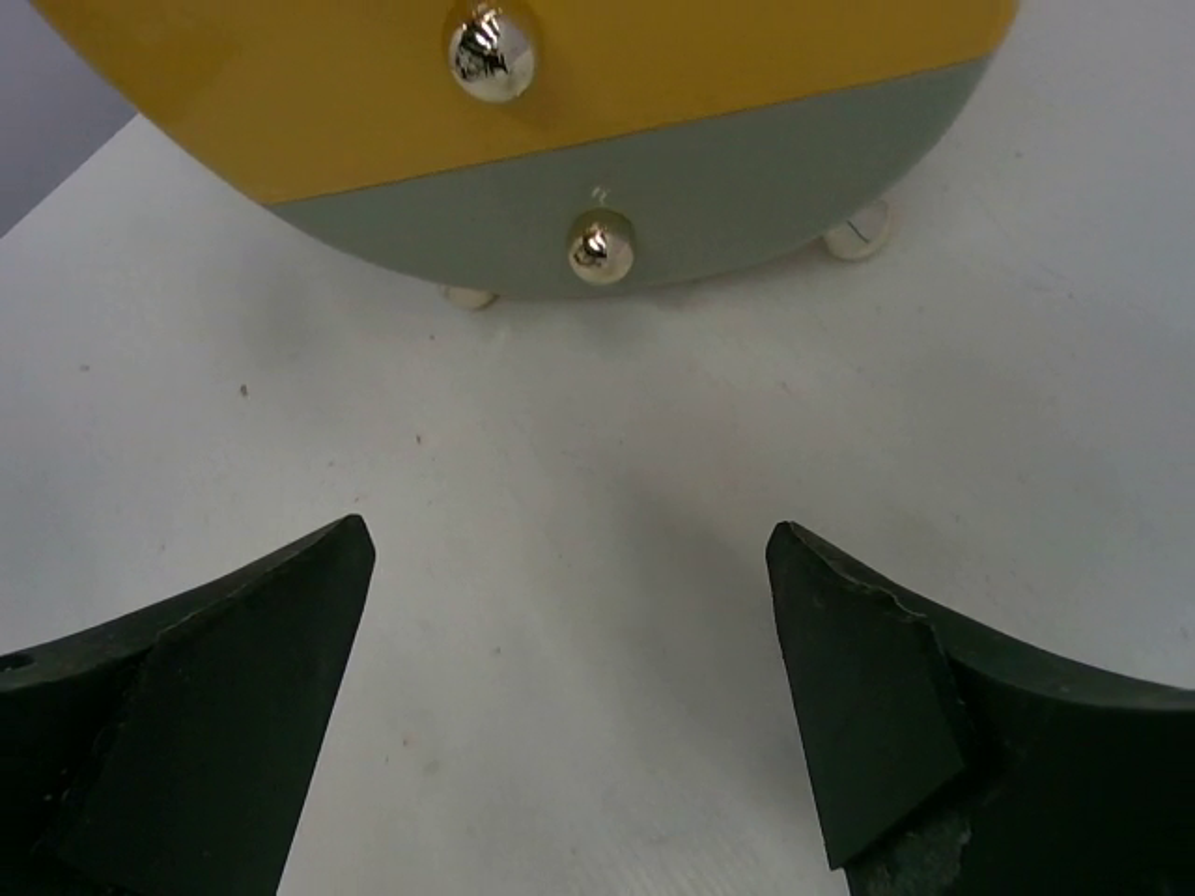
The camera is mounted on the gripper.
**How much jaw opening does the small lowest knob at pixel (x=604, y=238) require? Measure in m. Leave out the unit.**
0.020

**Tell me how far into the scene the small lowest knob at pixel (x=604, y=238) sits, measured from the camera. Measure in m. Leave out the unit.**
0.224

